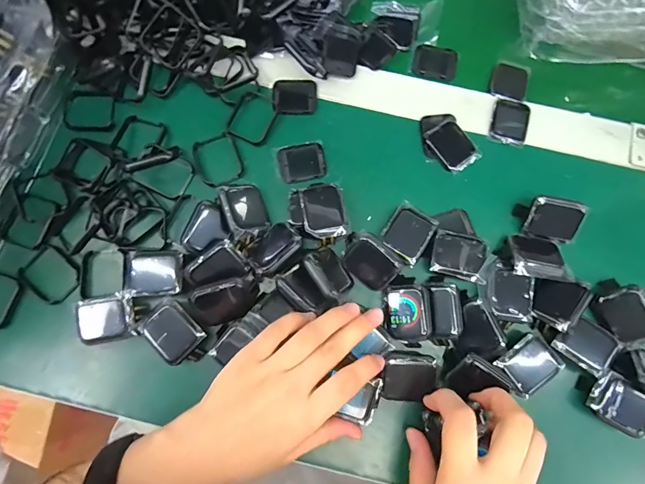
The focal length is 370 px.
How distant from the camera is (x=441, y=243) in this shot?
298mm

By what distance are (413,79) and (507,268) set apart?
0.619 feet

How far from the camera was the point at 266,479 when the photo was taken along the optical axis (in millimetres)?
368

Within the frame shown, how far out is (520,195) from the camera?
323 mm

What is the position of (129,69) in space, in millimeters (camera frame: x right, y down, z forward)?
(-166, -149, 319)

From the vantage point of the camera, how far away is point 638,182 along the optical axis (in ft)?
1.07

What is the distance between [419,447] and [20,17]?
0.43m

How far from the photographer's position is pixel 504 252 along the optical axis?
30.1 cm

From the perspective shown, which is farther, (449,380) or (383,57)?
(383,57)

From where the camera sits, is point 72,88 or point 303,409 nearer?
point 303,409

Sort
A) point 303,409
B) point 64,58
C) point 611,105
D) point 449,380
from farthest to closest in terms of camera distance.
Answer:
point 611,105 > point 64,58 > point 449,380 > point 303,409

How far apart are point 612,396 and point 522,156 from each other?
0.668 ft

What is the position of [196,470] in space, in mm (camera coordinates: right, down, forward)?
(-82, 149, 242)

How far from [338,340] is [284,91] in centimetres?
22.4

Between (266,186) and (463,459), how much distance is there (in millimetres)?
242

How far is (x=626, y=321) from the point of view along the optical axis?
29.1 centimetres

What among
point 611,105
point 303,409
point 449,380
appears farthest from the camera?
point 611,105

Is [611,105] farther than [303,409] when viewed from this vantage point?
Yes

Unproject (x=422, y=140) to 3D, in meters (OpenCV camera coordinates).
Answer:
(0.088, -0.089, 0.327)

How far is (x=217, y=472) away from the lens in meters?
0.24

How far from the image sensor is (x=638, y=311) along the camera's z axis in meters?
0.29

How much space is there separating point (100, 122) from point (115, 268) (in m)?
0.13

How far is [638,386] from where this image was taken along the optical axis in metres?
0.28
